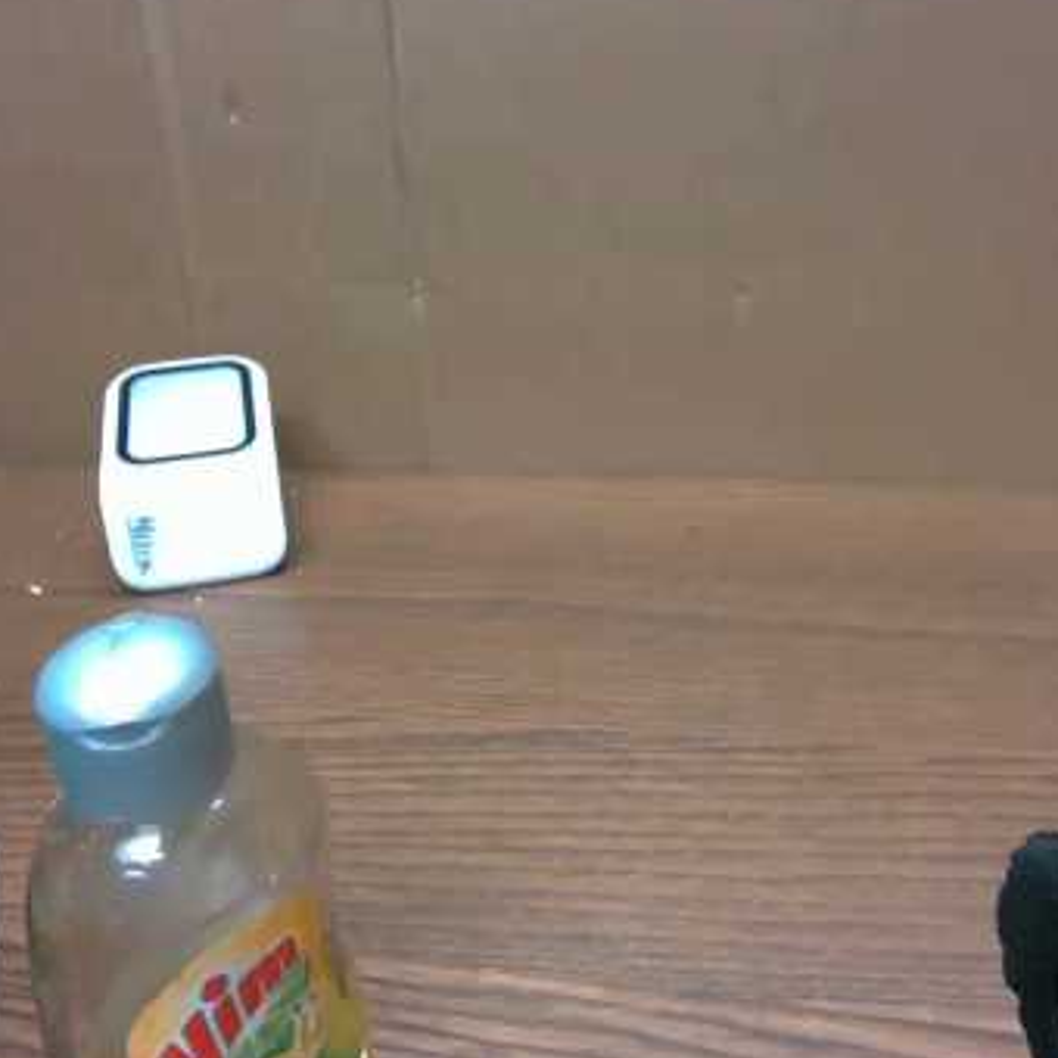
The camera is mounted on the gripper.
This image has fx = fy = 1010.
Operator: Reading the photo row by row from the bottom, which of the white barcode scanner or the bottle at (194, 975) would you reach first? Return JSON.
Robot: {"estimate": "the bottle"}
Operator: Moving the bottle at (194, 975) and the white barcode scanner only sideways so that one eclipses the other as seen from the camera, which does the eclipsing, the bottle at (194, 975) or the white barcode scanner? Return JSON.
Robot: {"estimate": "the bottle"}
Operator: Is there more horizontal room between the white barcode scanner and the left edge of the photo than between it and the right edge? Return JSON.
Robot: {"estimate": "no"}
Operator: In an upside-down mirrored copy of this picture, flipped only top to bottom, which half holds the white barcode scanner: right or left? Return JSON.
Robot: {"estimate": "left"}
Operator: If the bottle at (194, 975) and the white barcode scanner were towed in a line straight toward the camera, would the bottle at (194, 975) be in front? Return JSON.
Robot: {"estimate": "yes"}
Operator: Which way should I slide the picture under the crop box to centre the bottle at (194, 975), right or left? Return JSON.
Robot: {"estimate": "right"}
